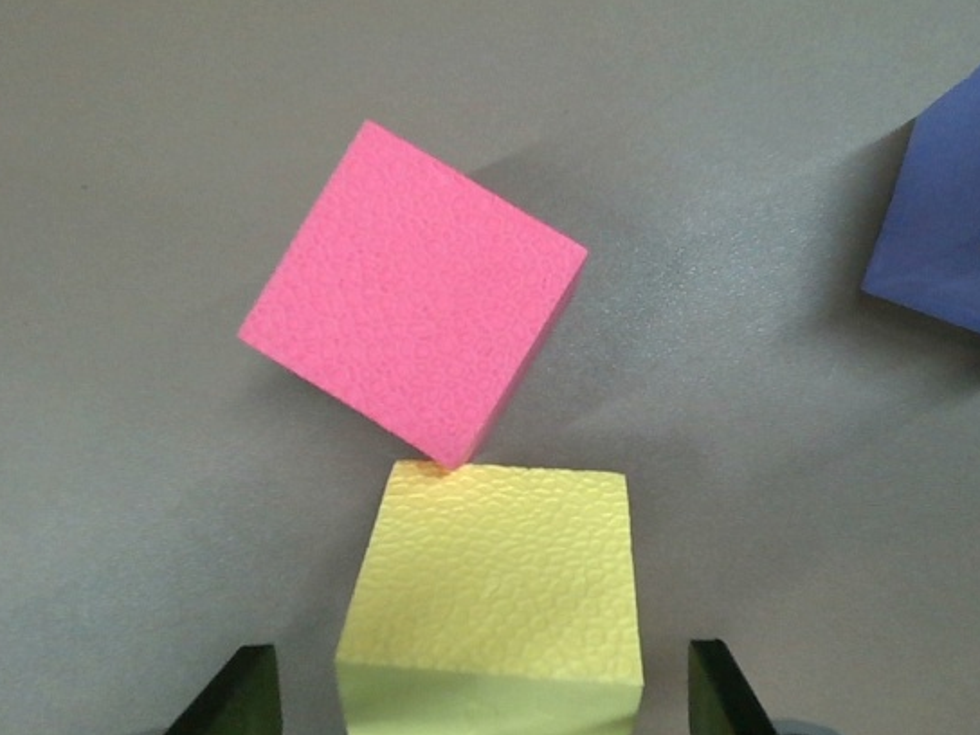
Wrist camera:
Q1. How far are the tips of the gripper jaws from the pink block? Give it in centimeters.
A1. about 8.5 cm

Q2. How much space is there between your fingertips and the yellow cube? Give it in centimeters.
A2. about 3.1 cm

